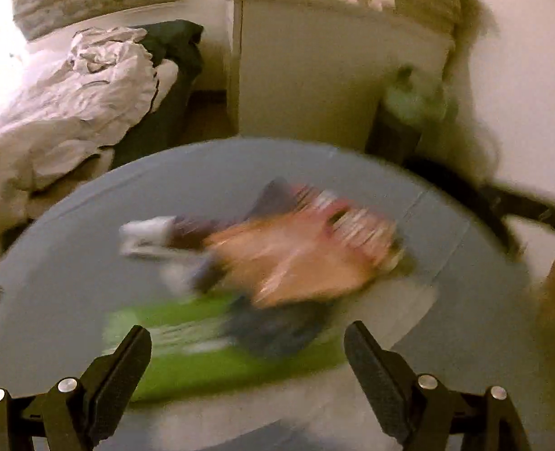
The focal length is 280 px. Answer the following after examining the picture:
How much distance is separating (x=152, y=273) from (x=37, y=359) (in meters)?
0.11

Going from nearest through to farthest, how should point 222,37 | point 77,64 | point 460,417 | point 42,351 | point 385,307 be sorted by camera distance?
point 460,417 → point 42,351 → point 385,307 → point 77,64 → point 222,37

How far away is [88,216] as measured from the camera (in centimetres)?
20.8

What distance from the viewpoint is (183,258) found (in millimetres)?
197

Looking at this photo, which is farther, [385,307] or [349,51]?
[349,51]

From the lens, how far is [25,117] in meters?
0.68

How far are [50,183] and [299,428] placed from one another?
466 millimetres

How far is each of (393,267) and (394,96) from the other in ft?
1.59

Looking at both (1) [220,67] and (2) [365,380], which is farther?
(1) [220,67]

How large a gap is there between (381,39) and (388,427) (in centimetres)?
73.1

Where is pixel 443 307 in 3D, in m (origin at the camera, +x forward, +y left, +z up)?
(0.198, -0.142, -0.064)

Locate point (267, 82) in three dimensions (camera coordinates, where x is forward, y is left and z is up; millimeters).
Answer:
(605, 16, 342)

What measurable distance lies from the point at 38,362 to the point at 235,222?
0.620ft

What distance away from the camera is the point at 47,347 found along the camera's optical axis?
126mm

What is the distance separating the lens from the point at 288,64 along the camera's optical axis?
22.64 inches

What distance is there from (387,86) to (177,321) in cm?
65.2

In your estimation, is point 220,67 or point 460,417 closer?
point 460,417

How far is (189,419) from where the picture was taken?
0.400ft

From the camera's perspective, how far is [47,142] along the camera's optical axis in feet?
1.10

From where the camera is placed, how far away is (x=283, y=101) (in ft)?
2.12

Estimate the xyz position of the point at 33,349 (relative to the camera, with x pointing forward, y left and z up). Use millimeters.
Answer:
(121, 165, -81)

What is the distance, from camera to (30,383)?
10.5 centimetres

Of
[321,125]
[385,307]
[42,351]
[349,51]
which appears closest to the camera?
[42,351]
